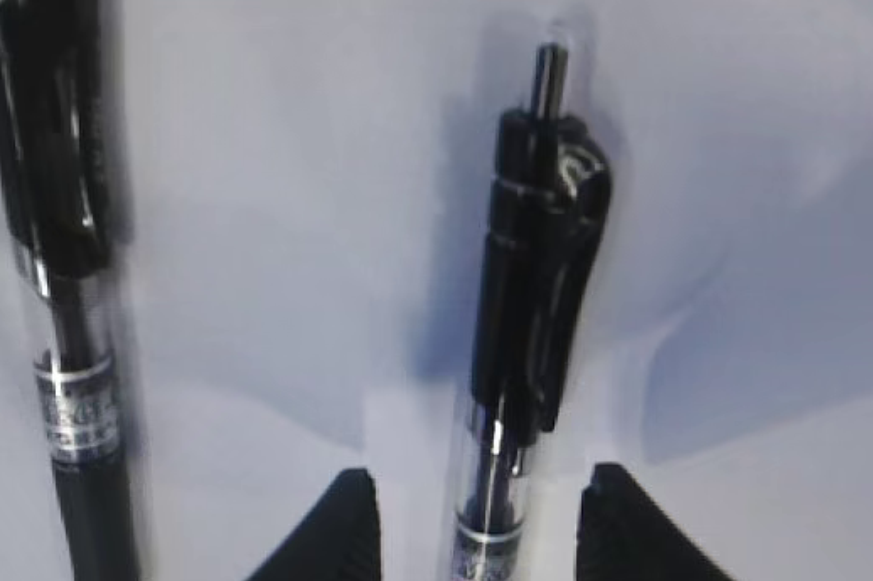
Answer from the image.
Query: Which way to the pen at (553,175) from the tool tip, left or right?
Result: right
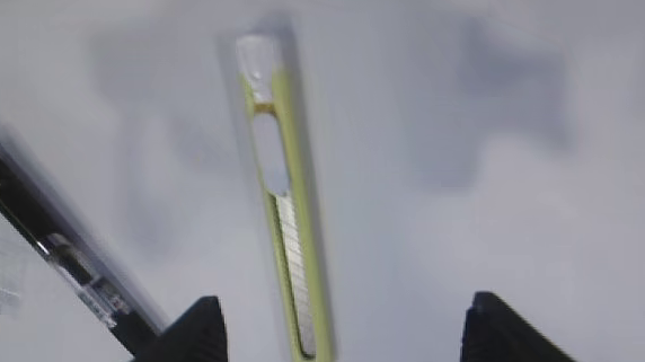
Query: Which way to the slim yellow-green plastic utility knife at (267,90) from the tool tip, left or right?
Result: left
